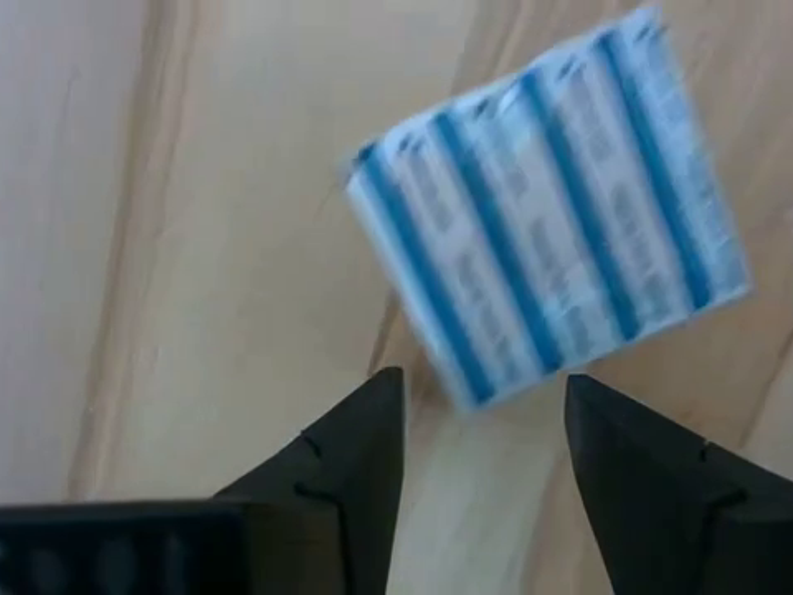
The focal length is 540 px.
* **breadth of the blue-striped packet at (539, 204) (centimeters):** 6.8
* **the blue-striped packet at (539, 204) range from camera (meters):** 0.107
